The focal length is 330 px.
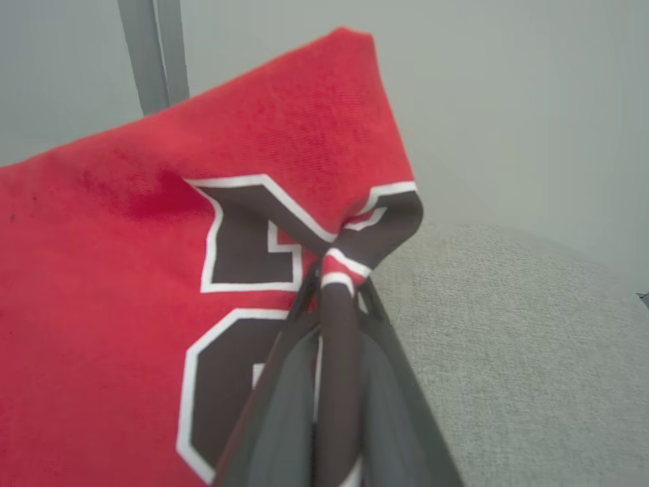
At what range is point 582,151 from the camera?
48.5 centimetres

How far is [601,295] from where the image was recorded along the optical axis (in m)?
0.245

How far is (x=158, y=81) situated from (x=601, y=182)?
0.685 meters

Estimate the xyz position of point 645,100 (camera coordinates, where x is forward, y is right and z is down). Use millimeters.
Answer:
(425, 426, -190)

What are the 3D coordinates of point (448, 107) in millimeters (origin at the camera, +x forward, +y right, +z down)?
(454, 169, -185)

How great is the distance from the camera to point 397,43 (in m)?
0.401

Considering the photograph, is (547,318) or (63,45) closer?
(547,318)

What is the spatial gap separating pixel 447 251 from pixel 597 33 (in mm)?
371

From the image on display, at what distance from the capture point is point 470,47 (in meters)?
0.399

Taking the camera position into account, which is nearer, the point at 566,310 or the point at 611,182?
the point at 566,310

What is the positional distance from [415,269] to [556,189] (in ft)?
1.512

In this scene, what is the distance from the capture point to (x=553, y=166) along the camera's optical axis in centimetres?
50.6

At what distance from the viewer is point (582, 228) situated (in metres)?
0.591

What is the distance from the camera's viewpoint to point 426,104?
45.3 centimetres

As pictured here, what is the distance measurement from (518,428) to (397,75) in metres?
0.408

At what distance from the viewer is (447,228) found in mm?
259

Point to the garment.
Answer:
(82, 284)

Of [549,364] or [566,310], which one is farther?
[566,310]
